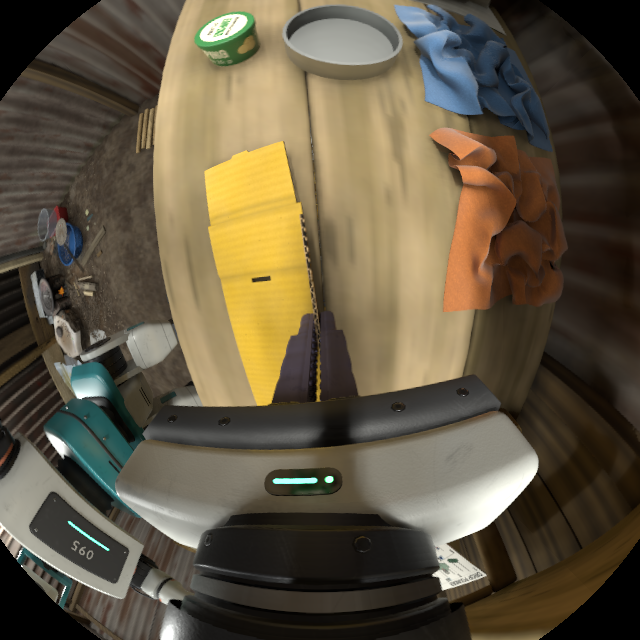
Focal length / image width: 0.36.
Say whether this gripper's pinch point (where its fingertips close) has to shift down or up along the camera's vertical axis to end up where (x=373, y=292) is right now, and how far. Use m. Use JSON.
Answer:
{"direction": "up", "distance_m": 0.034}

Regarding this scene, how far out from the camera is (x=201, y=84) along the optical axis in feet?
0.49

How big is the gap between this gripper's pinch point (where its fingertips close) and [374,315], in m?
0.08

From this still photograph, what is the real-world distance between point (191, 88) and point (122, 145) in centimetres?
137.6

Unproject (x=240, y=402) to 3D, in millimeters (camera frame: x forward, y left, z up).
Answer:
(298, 111, -115)

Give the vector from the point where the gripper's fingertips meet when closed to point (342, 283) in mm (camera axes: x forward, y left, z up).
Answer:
(33, -24, 42)

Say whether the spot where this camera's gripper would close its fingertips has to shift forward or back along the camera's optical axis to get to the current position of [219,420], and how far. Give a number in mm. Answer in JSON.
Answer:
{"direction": "back", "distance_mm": 137}

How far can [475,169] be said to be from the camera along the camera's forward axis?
168 mm

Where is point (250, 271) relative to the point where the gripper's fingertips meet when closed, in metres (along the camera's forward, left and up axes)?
(0.015, 0.069, 0.053)

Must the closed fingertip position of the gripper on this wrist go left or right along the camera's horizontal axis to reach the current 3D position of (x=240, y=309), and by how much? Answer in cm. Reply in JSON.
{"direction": "left", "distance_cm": 8.5}

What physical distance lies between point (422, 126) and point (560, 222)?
214mm

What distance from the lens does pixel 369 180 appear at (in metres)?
0.20

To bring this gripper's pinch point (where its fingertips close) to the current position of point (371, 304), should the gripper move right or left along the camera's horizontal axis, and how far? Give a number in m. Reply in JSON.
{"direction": "right", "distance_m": 0.057}

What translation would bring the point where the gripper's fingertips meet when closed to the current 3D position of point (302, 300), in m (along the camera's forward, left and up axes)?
(0.012, 0.016, 0.023)

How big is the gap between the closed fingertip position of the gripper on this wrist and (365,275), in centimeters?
7.6

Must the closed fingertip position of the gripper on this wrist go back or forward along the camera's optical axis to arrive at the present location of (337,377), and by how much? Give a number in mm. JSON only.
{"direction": "back", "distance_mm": 101}

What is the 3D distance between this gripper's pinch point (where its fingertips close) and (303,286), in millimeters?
39

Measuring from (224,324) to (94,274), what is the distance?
1.59 m

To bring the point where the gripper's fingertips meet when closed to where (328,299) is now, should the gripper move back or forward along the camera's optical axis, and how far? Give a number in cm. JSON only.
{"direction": "forward", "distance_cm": 4.0}

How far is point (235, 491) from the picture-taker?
44mm
